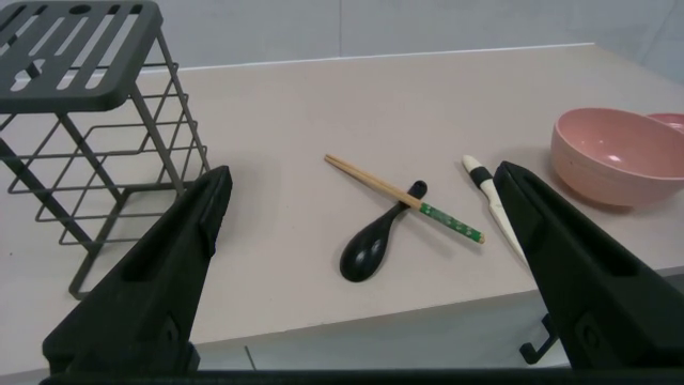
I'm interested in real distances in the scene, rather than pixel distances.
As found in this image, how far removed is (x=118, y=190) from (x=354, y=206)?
0.298m

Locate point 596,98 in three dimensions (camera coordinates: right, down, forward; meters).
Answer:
(0.471, -0.184, 0.638)

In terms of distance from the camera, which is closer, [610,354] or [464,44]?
[610,354]

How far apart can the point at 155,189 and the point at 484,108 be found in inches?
20.89

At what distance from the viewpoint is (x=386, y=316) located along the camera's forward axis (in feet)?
1.056

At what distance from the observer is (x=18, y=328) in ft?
1.037

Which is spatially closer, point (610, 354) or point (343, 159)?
point (610, 354)

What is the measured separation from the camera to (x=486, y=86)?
67.6 cm

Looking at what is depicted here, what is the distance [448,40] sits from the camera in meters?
0.798

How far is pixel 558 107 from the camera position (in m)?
0.612

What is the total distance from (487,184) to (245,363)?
34.1cm

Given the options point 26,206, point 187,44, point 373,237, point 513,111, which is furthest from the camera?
point 187,44

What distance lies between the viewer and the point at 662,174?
42.0 cm

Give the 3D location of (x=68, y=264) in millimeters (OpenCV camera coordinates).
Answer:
(-279, 67, 366)

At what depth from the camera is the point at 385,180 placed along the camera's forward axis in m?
0.463

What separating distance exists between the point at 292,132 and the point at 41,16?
0.322 m

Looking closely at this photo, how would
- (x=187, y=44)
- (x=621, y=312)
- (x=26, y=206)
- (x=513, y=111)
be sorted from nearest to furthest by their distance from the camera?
(x=621, y=312) < (x=26, y=206) < (x=513, y=111) < (x=187, y=44)

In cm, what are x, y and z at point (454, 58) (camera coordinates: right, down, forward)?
(25.8, -31.5, 78.2)

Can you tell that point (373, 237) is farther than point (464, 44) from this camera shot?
No

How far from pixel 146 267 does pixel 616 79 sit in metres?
0.906

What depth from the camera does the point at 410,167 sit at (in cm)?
48.2

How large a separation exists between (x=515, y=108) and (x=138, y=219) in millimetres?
602

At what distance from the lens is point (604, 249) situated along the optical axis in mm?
85
